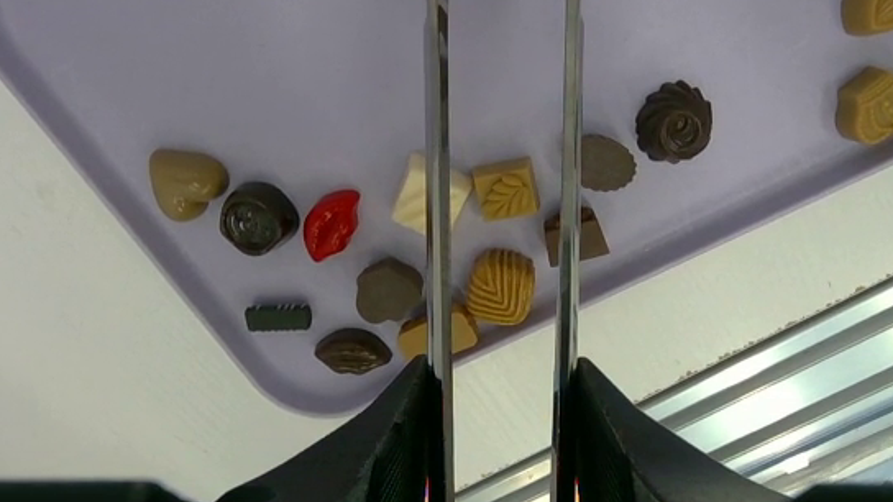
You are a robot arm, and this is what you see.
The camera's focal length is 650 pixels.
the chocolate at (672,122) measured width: 2.7cm
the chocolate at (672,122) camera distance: 22.7cm
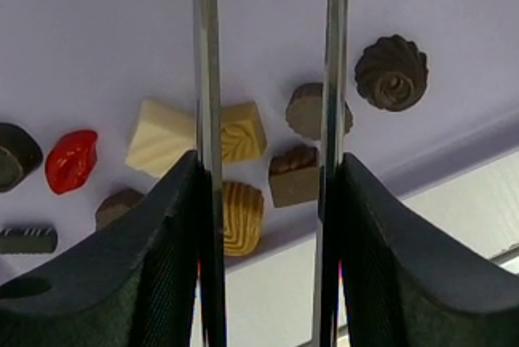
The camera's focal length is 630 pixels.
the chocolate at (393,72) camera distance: 23.1cm
